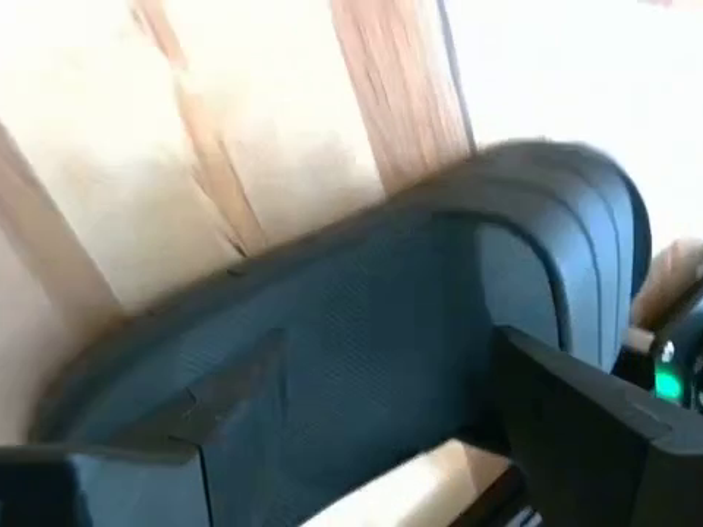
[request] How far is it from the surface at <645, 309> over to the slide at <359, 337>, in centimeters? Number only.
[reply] 23.6
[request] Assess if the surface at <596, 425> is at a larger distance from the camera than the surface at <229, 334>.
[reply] No.
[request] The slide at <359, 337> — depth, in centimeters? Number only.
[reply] 13.2
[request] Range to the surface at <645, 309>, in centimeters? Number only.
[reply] 28.7
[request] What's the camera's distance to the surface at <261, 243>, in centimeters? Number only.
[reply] 14.4
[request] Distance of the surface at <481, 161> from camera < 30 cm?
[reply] Yes.
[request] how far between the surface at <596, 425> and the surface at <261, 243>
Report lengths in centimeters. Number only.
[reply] 10.2
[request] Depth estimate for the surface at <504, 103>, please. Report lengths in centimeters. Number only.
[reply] 18.2
